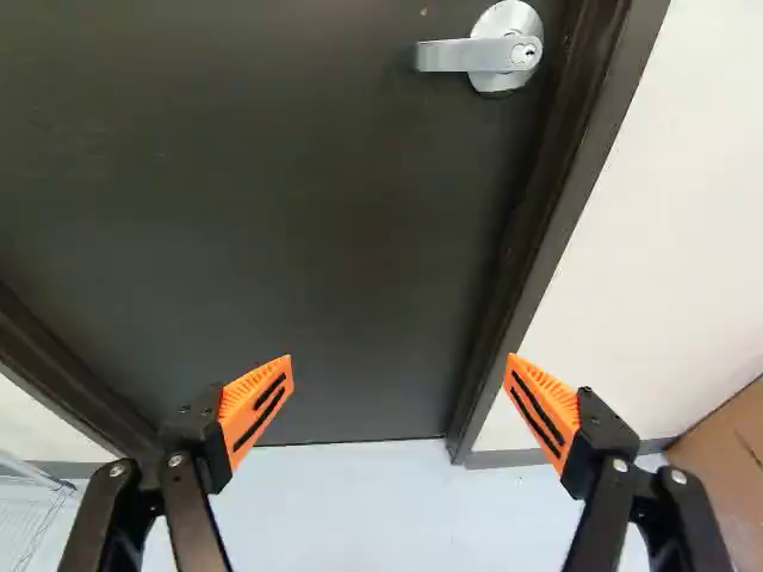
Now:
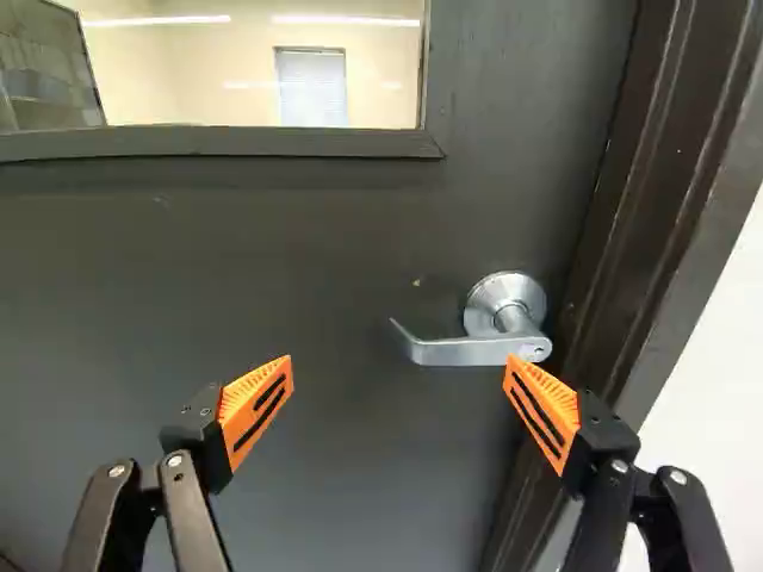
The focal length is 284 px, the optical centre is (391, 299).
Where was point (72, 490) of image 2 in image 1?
[128, 267]
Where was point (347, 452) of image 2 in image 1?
[360, 223]
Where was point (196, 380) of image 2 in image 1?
[227, 133]
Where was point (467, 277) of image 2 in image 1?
[472, 6]
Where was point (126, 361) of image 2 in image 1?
[164, 110]
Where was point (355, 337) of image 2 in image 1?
[367, 82]
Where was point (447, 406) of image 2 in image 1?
[447, 173]
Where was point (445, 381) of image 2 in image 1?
[446, 142]
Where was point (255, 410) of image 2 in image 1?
on the gripper
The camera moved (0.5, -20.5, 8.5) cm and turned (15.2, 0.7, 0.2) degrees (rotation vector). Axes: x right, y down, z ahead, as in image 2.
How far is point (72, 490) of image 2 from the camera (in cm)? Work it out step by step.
Same point in image 1: (128, 267)
Lens distortion: too large to triangulate
Estimated depth: about 39.3 cm
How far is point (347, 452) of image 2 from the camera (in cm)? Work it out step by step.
Same point in image 1: (360, 223)
Lens distortion: small
Corrected for the turn = (360, 223) rotated by (-15.2, -0.7, -0.2) degrees = (357, 300)
Parallax in y = 300 - 452 = -152 px
Pixels from centre = 300 - 299 = 1 px
Depth = (focal length * move down - pixels from centre * move ahead) / parallax = (284 * (-20.5) - 1 * 8.5) / (-152) = (-5822 - 8.5) / (-152) = -5830.5 / (-152) = 38.4 cm
